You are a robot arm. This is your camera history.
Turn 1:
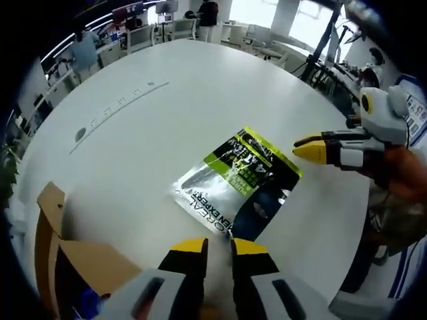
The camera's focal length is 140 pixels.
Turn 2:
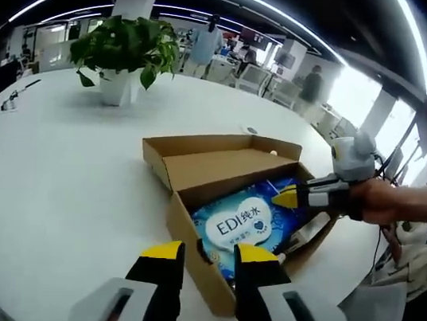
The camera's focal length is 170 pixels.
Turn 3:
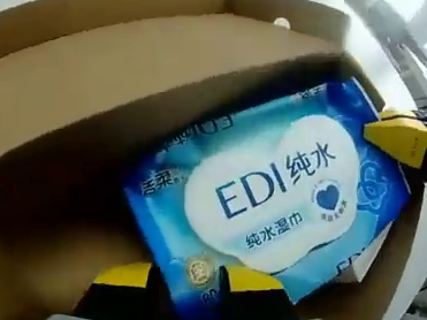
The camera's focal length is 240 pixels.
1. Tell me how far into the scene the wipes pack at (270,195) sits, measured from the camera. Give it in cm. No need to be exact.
12 centimeters
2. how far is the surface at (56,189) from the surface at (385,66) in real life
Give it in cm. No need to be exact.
80 centimeters
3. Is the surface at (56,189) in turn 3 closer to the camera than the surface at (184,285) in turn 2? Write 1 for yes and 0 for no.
1
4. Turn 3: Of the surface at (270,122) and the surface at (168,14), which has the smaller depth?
the surface at (270,122)
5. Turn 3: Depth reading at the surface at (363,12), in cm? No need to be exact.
287 centimeters
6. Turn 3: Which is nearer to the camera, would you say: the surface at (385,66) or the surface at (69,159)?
the surface at (69,159)
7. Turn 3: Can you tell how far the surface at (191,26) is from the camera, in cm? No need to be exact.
18 centimeters
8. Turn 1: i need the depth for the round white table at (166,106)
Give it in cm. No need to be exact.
23 centimeters
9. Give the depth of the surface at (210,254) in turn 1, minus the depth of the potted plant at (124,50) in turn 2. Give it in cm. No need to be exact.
-17 centimeters
